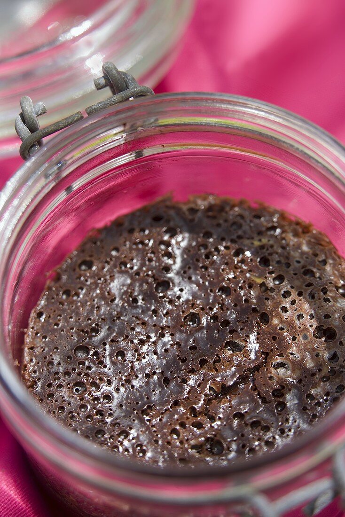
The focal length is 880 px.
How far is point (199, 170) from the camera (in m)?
0.274
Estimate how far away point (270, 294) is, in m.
0.245
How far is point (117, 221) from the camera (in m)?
0.269
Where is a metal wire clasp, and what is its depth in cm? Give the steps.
Pixel: (33, 110)
Opposite edges: (17, 134), (134, 79)
Size in the image = √((134 - 17)² + (134 - 79)²) = 129 px
Actual size ≈ 3.5 cm
Distance from the camera = focal length · actual size / size in the image = 880 · 3.5 / 129 = 23.9 cm
